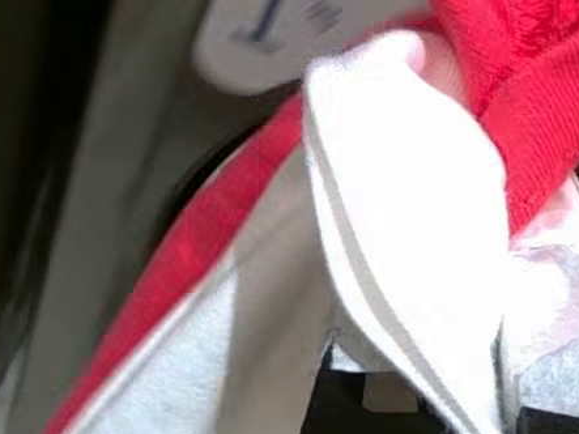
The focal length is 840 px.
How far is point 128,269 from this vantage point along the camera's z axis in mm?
599

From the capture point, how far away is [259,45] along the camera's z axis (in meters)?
0.40

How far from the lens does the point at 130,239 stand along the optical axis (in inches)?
22.29

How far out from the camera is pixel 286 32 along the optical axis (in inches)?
15.29

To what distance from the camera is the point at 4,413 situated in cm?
100.1

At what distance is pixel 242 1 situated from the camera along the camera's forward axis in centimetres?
37.8

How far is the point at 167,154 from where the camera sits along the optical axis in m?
0.48

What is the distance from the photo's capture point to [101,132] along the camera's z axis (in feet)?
1.62
